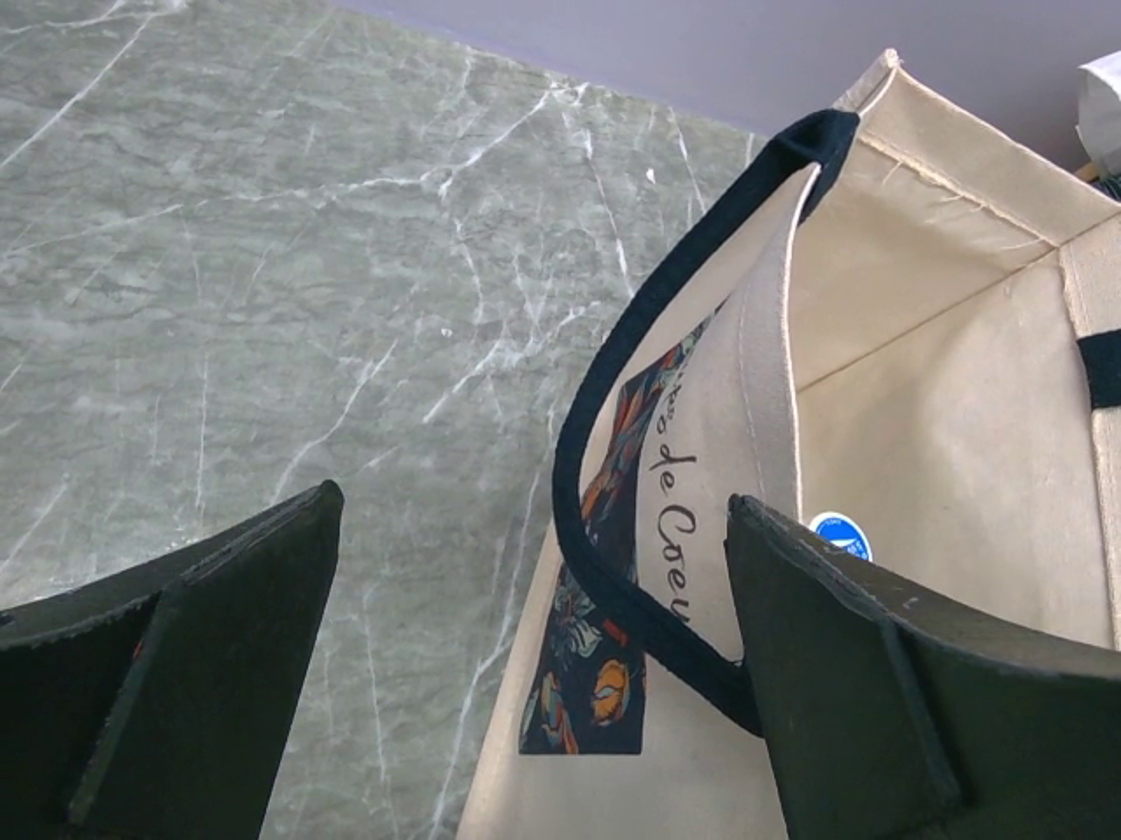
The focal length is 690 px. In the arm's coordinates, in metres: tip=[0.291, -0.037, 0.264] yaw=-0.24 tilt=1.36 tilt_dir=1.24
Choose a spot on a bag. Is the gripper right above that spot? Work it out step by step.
Bag: at (894, 305)
Spot straight below the gripper: (363, 651)
Error right in the image: about 0.246 m
Error up in the image: about 0.182 m
Image right, in the arm's axes = (cos(yaw), sin(yaw)) = (cos(-0.24), sin(-0.24)) = (0.971, -0.238)
Image up, in the arm's axes = (-sin(yaw), cos(yaw)) = (0.238, 0.971)
Move = error right * image right + error up * image up = 0.246 * (0.971, -0.238) + 0.182 * (0.238, 0.971) = (0.282, 0.118) m
New position = tip + move = (0.291, -0.037) + (0.282, 0.118) = (0.573, 0.081) m
Length of the move = sqrt(0.282^2 + 0.118^2) = 0.306 m
Lined up (within 0.02 m)? 0.306 >= 0.02, so no
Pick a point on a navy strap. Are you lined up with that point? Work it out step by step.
Navy strap: at (818, 139)
Spot straight below the gripper: (363, 651)
Error right in the image: about 0.103 m
Error up in the image: about 0.151 m
Image right, in the arm's axes = (cos(yaw), sin(yaw)) = (cos(-0.24), sin(-0.24)) = (0.971, -0.238)
Image up, in the arm's axes = (-sin(yaw), cos(yaw)) = (0.238, 0.971)
Move = error right * image right + error up * image up = 0.103 * (0.971, -0.238) + 0.151 * (0.238, 0.971) = (0.136, 0.122) m
New position = tip + move = (0.291, -0.037) + (0.136, 0.122) = (0.427, 0.085) m
Length of the move = sqrt(0.136^2 + 0.122^2) = 0.183 m
Lined up (within 0.02 m)? 0.183 >= 0.02, so no
